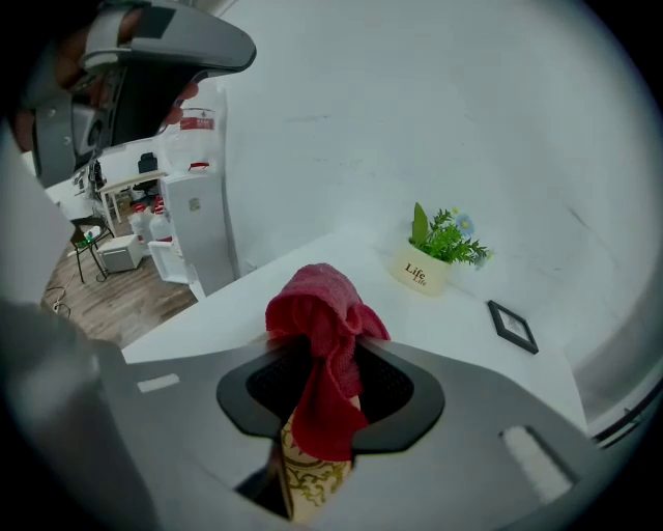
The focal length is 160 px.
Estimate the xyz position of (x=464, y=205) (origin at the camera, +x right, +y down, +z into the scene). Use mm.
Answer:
(281, -120, 265)

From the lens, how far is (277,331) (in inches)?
4.02

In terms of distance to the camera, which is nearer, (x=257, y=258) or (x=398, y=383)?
(x=398, y=383)

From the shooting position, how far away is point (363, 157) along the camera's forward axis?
33.5cm

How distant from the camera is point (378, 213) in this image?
0.374m

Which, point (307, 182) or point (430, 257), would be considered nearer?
point (430, 257)

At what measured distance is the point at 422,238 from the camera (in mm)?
283

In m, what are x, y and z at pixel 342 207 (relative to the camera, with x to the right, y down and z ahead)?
(0.027, -0.150, 0.419)

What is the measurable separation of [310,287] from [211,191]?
2.956 ft

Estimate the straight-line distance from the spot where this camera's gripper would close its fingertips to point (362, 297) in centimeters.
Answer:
16.0

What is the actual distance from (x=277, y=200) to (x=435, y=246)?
51.7cm

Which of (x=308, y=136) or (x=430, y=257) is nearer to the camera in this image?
(x=430, y=257)

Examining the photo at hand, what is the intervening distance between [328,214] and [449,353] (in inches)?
16.78

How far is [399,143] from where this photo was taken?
282 millimetres

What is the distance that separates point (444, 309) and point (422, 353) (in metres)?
0.261

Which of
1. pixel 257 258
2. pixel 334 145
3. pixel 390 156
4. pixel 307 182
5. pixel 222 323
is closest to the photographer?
pixel 222 323

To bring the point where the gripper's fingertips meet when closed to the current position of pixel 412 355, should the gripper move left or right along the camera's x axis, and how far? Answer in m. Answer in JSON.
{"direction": "right", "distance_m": 0.050}

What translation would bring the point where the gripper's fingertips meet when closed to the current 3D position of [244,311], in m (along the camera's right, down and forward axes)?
(-0.108, 0.012, 0.079)

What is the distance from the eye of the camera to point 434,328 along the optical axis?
22.4 centimetres

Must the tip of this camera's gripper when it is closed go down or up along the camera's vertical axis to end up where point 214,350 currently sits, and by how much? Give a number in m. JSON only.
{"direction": "down", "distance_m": 0.043}

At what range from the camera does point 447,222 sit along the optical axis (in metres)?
0.250

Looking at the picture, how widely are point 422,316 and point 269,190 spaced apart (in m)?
0.606

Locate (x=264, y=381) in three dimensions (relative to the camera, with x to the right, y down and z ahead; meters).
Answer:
(-0.033, 0.057, 0.061)

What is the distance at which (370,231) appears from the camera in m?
0.406

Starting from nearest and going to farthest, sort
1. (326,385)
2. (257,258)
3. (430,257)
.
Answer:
(326,385) → (430,257) → (257,258)

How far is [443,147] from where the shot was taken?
239 millimetres

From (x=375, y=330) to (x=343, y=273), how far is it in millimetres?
196
